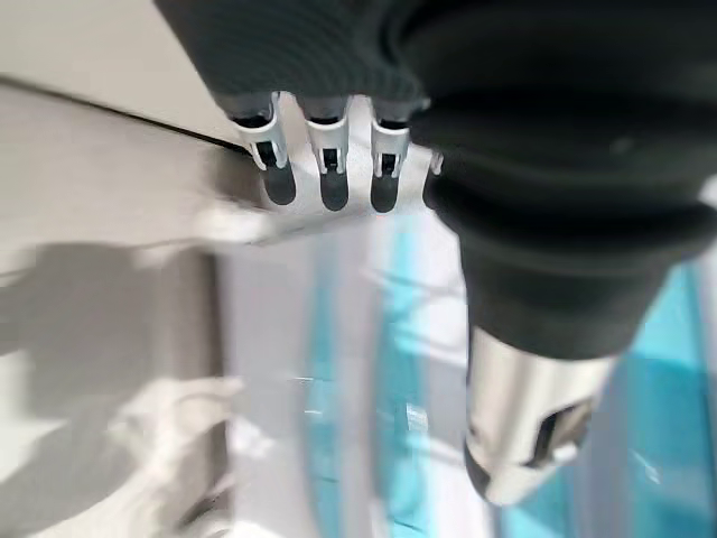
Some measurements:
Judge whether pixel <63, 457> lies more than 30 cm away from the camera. yes
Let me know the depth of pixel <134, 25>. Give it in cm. 44.5 cm
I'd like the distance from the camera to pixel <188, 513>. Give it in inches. 25.2 in
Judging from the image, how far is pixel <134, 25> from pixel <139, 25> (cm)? 0.6 cm
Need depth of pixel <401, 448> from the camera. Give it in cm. 29.9 cm
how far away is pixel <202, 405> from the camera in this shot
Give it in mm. 663 mm
